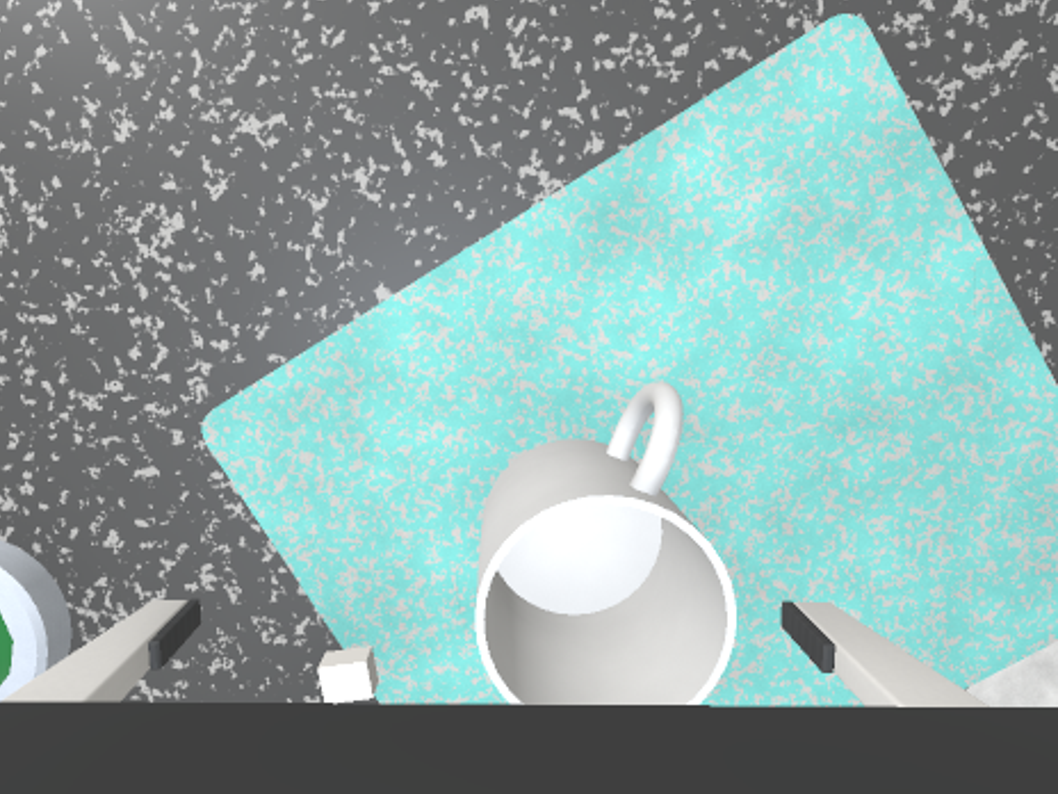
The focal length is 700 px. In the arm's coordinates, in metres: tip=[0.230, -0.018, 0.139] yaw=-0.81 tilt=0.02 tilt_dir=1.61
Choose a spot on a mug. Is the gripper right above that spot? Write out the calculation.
Mug: at (600, 573)
Spot straight below the gripper: (493, 429)
Offset right in the picture ≈ 0.050 m
Offset up in the picture ≈ -0.067 m
Picture right, in the arm's axes = (cos(yaw), sin(yaw)) = (cos(-0.81), sin(-0.81)) = (0.689, -0.724)
Picture up, in the arm's axes = (-sin(yaw), cos(yaw)) = (0.724, 0.689)
Move = offset right · picture right + offset up · picture up = 0.050 · (0.689, -0.724) + (-0.067) · (0.724, 0.689) = (-0.014, -0.082) m
New position = tip + move = (0.230, -0.018) + (-0.014, -0.082) = (0.216, -0.100) m
Length of the move = √((-0.014)² + (-0.082)²) = 0.083 m
Lined up (within 0.02 m)? 0.083 ≥ 0.02, so no
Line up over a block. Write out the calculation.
Block: at (347, 674)
Spot straight below the gripper: (493, 429)
Offset right in the picture ≈ -0.067 m
Offset up in the picture ≈ -0.111 m
Picture right, in the arm's axes = (cos(yaw), sin(yaw)) = (cos(-0.81), sin(-0.81)) = (0.689, -0.724)
Picture up, in the arm's axes = (-sin(yaw), cos(yaw)) = (0.724, 0.689)
Move = offset right · picture right + offset up · picture up = -0.067 · (0.689, -0.724) + (-0.111) · (0.724, 0.689) = (-0.127, -0.028) m
New position = tip + move = (0.230, -0.018) + (-0.127, -0.028) = (0.103, -0.046) m
Length of the move = √((-0.127)² + (-0.028)²) = 0.130 m
Lined up to begin with (within 0.02 m)? 0.130 ≥ 0.02, so no
